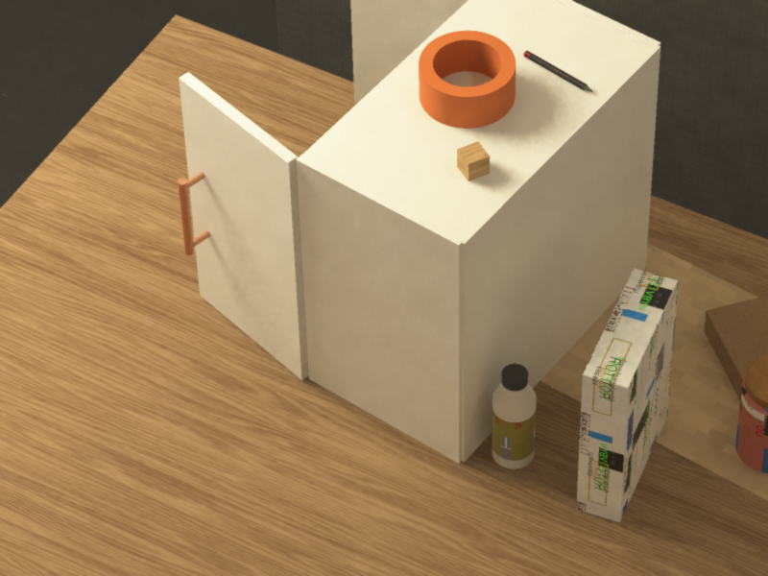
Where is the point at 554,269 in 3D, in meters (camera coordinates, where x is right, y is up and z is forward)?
(0.194, 0.021, 3.357)

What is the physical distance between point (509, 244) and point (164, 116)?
0.726m

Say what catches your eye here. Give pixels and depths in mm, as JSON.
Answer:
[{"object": "pen", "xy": [557, 71], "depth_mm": 3289}]

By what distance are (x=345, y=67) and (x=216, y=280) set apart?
0.793 m

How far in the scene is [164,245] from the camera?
3.634 m

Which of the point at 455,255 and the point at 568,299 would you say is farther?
the point at 568,299

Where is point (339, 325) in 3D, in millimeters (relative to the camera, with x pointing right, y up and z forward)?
(-51, -43, 3367)

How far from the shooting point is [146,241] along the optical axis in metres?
3.639

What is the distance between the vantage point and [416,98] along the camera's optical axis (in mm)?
3274

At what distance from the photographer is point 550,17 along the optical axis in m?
3.360

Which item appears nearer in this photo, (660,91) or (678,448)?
(678,448)

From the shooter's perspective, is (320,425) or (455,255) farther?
(320,425)

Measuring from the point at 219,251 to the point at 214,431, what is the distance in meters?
0.213

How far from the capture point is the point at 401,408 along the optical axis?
3393 mm

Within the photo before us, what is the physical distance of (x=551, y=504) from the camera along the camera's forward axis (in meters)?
3.347

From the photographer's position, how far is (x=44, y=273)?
141.95 inches

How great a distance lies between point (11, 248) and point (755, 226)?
103.6cm

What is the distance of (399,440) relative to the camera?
3.415 meters
